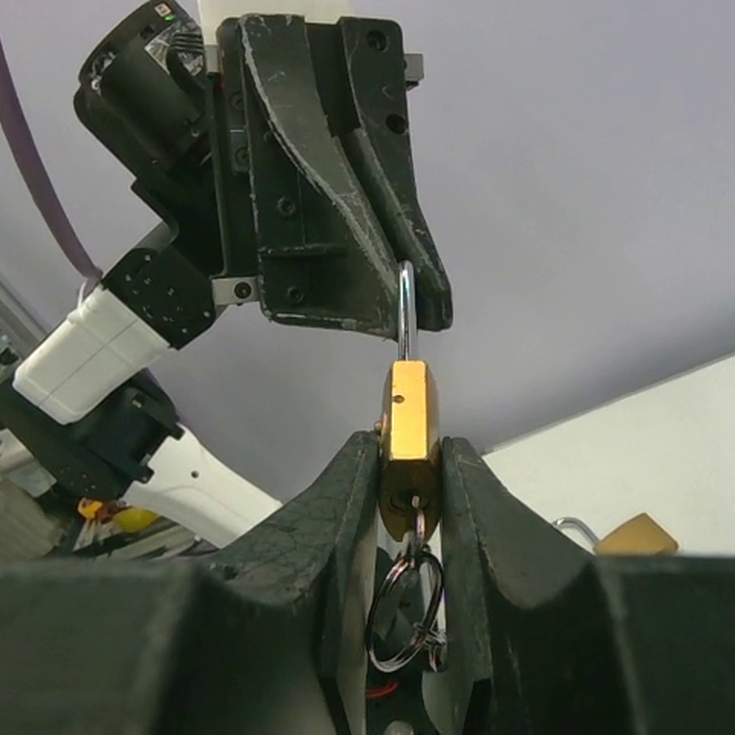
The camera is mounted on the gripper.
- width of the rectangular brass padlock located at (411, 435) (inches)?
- 0.4 in
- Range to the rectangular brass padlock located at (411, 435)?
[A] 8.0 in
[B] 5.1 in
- B
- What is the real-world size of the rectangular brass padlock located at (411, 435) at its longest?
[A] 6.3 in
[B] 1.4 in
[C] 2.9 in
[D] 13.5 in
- B
